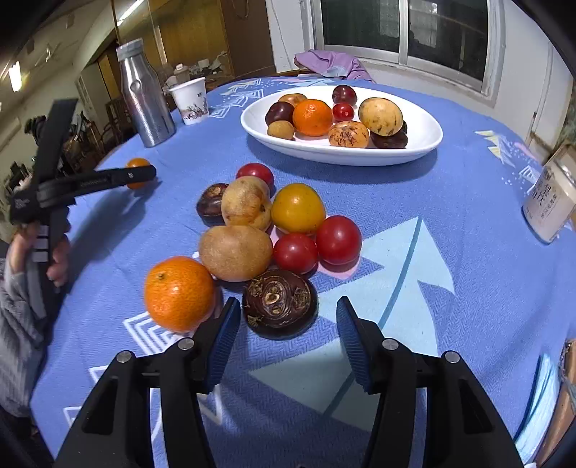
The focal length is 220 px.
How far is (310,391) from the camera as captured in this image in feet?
0.337

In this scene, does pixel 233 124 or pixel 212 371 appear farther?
pixel 233 124

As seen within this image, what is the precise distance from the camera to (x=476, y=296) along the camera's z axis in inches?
4.65

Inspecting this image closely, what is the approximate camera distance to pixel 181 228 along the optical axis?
0.185m

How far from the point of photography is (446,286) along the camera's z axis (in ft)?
0.417

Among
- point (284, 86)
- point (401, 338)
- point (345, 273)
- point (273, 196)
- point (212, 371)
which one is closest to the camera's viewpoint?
point (212, 371)

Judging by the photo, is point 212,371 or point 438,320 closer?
point 212,371

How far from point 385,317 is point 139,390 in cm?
13.2

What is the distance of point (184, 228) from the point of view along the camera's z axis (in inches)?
7.27

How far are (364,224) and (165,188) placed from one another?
22.1 centimetres

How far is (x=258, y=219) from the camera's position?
5.72 inches

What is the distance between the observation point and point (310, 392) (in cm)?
10.2

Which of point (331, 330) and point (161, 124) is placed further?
point (161, 124)

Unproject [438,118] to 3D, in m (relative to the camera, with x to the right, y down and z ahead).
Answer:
(0.272, -0.231, 0.288)

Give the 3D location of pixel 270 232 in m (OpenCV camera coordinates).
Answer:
(-0.015, -0.010, 0.170)

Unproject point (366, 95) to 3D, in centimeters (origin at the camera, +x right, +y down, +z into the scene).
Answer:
(12.9, -25.1, 29.3)

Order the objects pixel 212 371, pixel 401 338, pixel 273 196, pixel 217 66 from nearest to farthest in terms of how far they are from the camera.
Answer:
1. pixel 212 371
2. pixel 401 338
3. pixel 273 196
4. pixel 217 66

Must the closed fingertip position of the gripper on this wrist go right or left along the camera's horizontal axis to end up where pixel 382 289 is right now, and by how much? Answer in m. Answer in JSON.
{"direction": "right", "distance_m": 0.059}

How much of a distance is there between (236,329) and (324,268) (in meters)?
0.071

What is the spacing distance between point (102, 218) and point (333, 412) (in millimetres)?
325

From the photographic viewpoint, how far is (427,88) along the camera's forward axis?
817 millimetres

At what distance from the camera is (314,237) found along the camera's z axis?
0.146 m

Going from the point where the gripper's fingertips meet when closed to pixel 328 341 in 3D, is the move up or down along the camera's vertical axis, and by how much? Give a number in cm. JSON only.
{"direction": "down", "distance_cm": 1.9}

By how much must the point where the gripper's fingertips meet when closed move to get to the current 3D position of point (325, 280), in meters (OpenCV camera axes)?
(0.022, -0.013, 0.013)

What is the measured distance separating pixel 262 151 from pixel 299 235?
15.4 centimetres

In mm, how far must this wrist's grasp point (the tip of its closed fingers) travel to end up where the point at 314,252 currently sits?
36

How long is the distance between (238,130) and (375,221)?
0.808 feet
